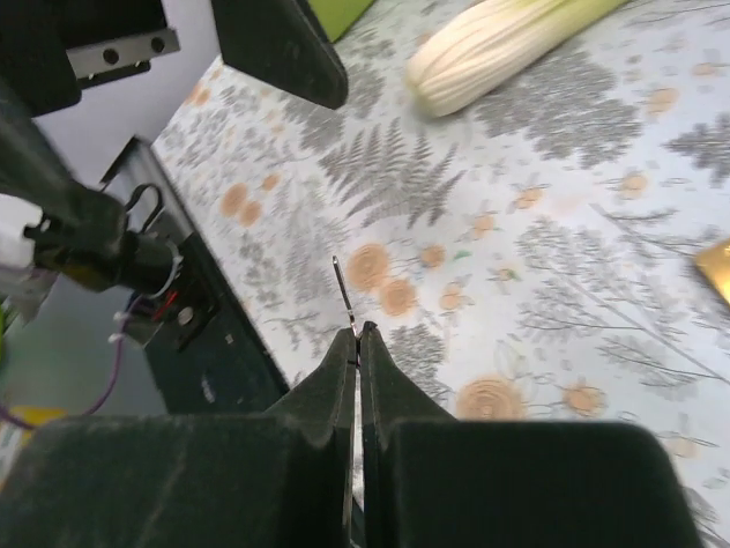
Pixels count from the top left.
Say the depth of the surface at (612, 349).
25 cm

What's the camera depth reading for the surface at (588, 108)?
30 cm

Give an estimate of the distance between the surface at (36, 265) and the surface at (245, 98).
30 cm

what depth is the surface at (245, 98) at
56 cm

Tell me the distance between the camera and the surface at (244, 158).
52 cm

Need depth of the surface at (76, 23) from the camera.
17 cm

Need the closer of the surface at (6, 128) and the surface at (36, 265) to the camera.
the surface at (6, 128)

